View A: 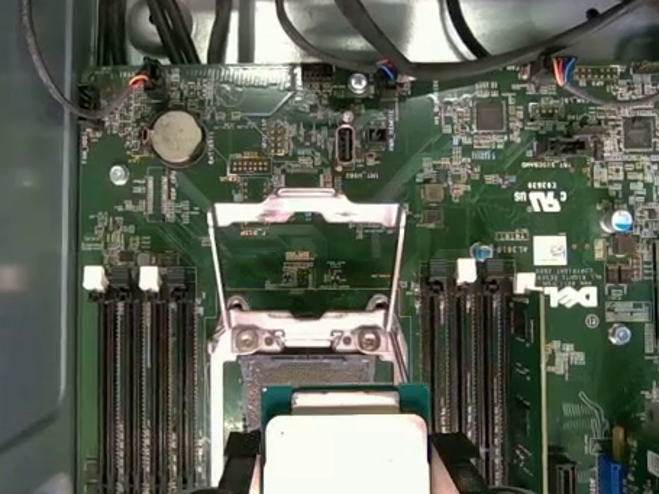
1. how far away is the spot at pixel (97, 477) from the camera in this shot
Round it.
approximately 9 inches
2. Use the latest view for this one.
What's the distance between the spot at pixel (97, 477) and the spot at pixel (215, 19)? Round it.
approximately 7 inches
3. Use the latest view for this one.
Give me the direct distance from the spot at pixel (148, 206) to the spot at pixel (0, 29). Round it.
approximately 3 inches
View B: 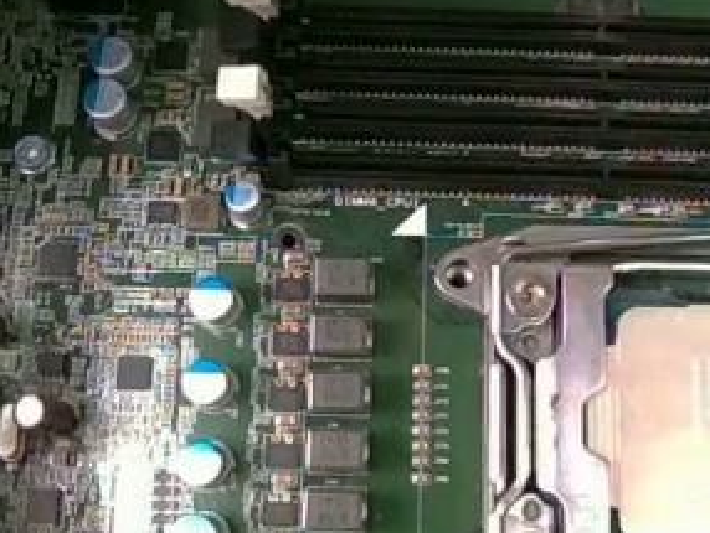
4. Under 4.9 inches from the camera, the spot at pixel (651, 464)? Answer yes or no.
no
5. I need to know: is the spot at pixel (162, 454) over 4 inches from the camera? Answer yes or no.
yes
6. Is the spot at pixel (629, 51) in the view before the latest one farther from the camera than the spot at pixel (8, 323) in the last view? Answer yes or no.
yes
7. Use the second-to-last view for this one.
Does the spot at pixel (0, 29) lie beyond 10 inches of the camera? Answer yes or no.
no
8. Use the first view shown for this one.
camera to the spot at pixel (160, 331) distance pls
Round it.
approximately 9 inches
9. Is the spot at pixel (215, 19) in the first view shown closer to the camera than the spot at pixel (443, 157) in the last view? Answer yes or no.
no
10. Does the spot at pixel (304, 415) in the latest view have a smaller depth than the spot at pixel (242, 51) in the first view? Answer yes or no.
yes
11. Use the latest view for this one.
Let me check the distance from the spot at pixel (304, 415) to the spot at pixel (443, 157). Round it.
approximately 2 inches
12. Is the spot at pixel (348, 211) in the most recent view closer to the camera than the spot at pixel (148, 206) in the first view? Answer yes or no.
yes
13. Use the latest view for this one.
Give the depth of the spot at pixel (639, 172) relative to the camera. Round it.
approximately 7 inches
